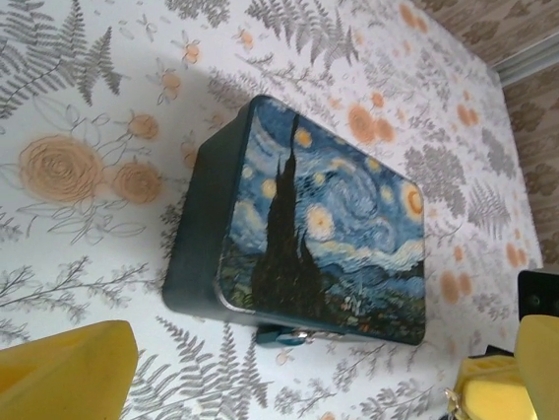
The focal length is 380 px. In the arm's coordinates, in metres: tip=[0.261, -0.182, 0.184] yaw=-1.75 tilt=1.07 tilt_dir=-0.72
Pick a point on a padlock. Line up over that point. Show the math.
Padlock: at (280, 332)
Where the gripper would land: (112, 349)
Offset right in the picture ≈ 0.094 m
Offset up in the picture ≈ 0.011 m
Picture right, in the arm's axes = (cos(yaw), sin(yaw)) = (cos(-1.75), sin(-1.75)) = (-0.178, -0.984)
Picture up, in the arm's axes = (-sin(yaw), cos(yaw)) = (0.984, -0.178)
Move = offset right × picture right + offset up × picture up = 0.094 × (-0.178, -0.984) + 0.011 × (0.984, -0.178) = (-0.006, -0.094) m
New position = tip + move = (0.261, -0.182) + (-0.006, -0.094) = (0.255, -0.276) m
Distance to move = √((-0.006)² + (-0.094)²) = 0.094 m
Lined up before the move (within 0.02 m)? 0.094 ≥ 0.02, so no
